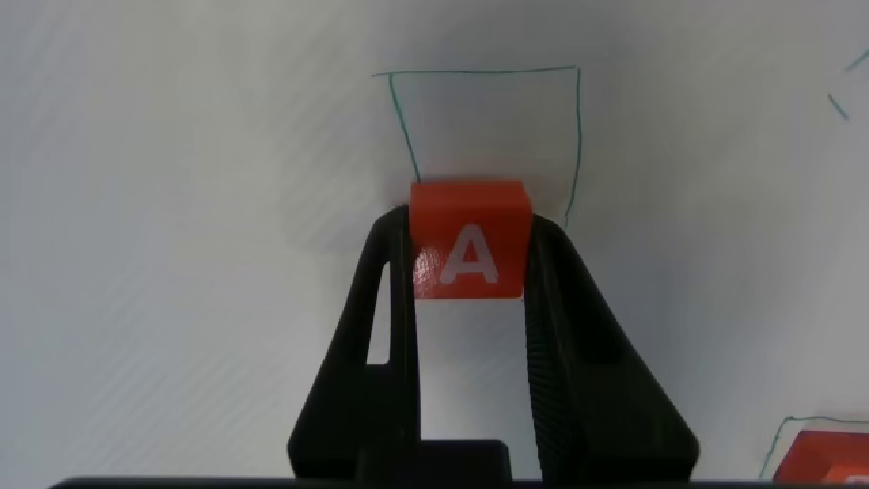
What's the minimum gripper opening that fits around the block at <469, 215>? No need to be exact.
Best guess: 28 millimeters.
What's the distance from my viewpoint to the block at <469, 215>? No need to be exact.
That's 105 millimeters.
